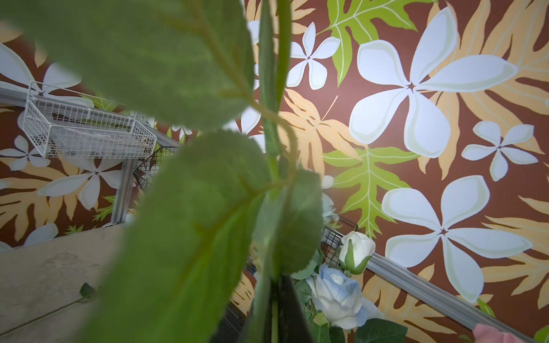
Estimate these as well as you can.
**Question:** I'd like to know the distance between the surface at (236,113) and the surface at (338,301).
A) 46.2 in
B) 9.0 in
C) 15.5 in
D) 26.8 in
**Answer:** B)

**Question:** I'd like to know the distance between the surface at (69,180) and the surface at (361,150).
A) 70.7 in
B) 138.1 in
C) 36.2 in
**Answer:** C)

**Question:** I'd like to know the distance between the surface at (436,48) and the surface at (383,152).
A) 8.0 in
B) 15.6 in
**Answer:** A)

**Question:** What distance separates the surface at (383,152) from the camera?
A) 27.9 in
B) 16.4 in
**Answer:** B)

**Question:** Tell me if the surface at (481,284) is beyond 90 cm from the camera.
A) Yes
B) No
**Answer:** B)

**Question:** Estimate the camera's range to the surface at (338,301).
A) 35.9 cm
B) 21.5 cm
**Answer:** B)

